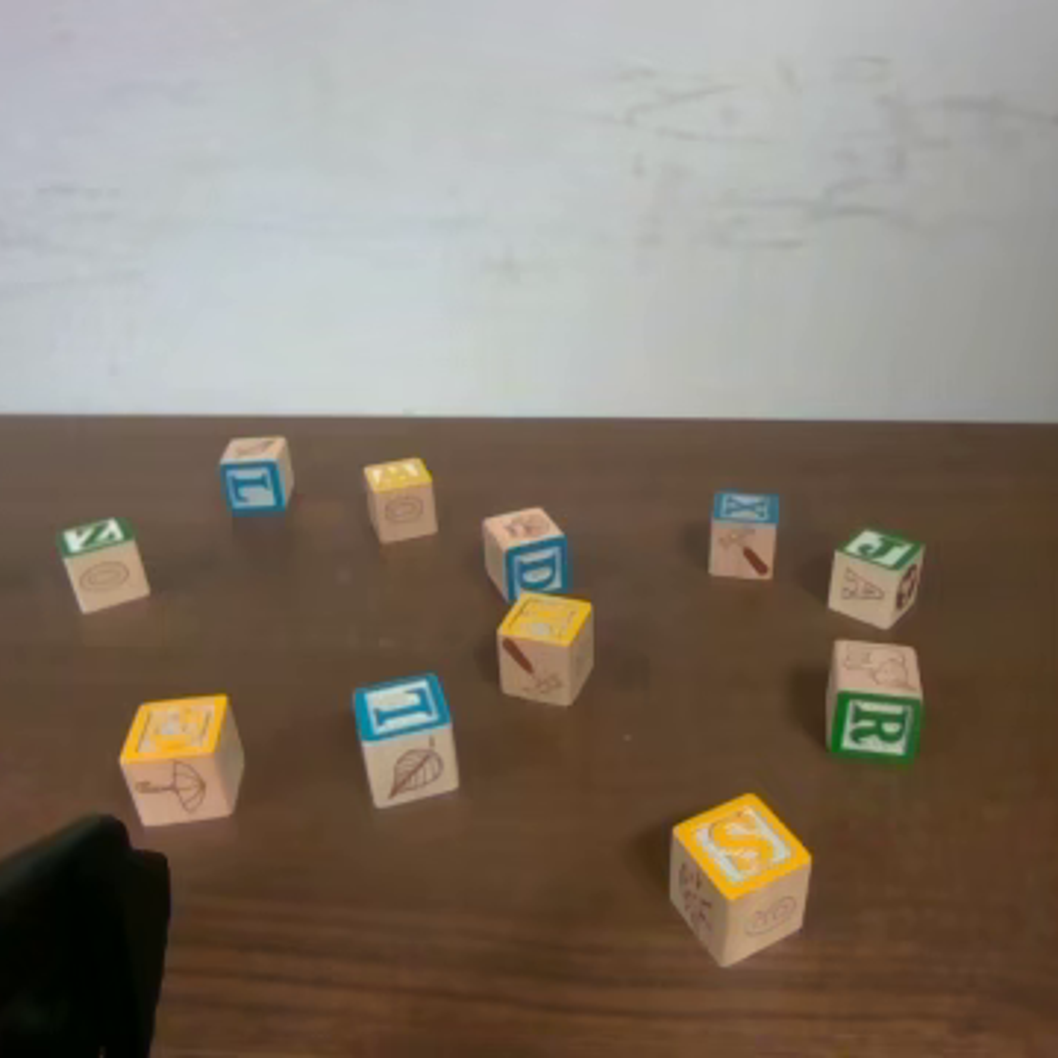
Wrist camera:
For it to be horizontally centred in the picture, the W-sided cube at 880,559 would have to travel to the left.
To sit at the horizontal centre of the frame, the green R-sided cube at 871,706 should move left.
